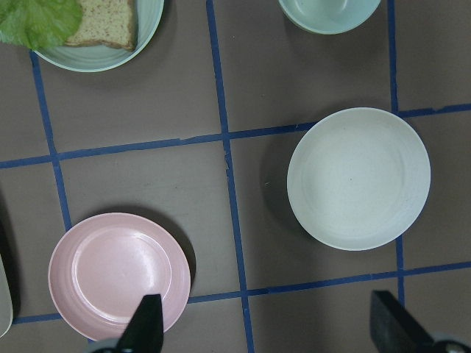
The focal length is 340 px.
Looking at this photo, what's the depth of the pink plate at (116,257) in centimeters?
~50.5 centimetres.
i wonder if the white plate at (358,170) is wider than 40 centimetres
No.
